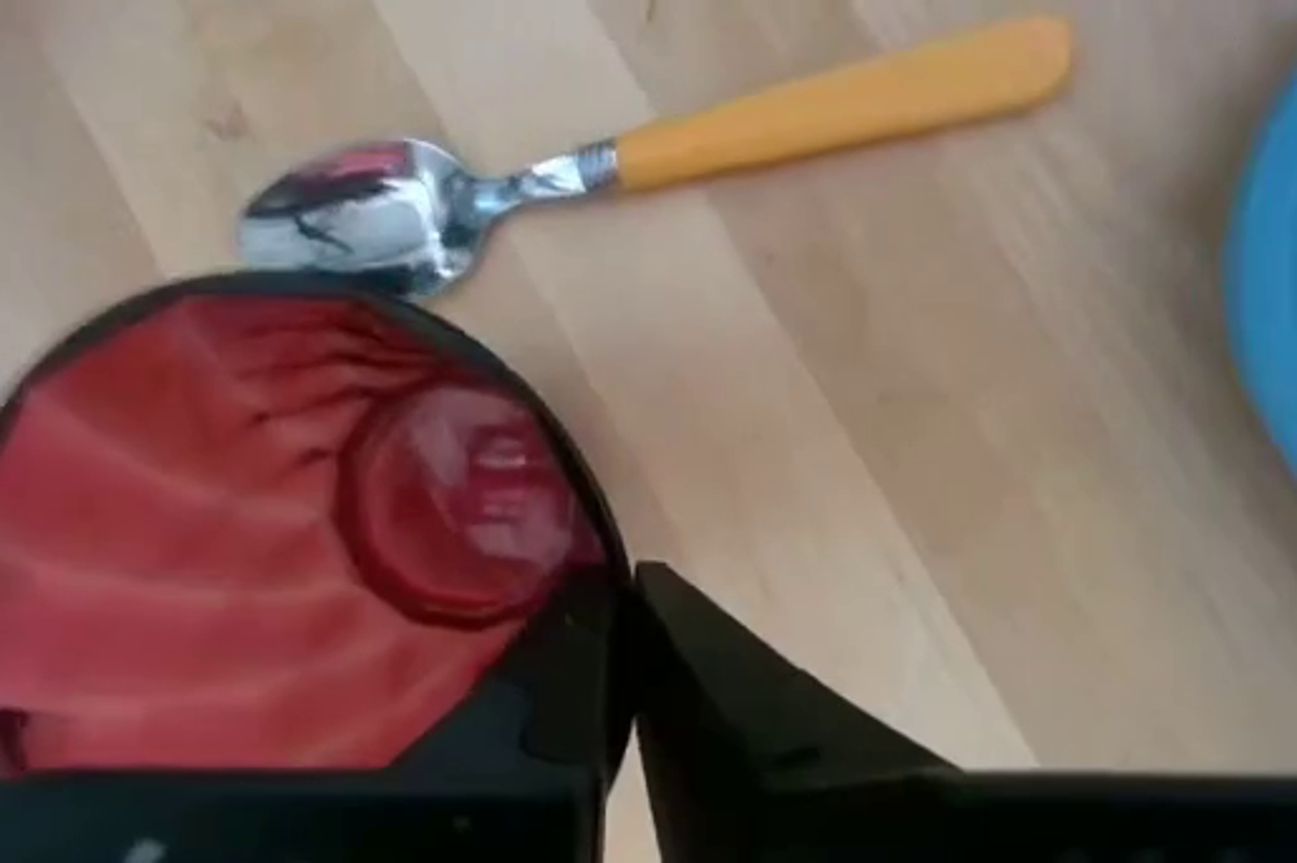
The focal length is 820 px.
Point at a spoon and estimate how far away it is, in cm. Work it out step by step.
Pixel: (379, 215)
Opposite edges: (241, 249), (1049, 97)
Apparent size = √((1049 - 241)² + (249 - 97)²) = 822 px
Actual size ≈ 18.7 cm
Depth = focal length · actual size / apparent size = 820 · 18.7 / 822 = 18.7 cm
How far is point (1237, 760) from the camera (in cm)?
17.8
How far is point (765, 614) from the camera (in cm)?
20.2
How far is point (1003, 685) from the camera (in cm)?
18.9
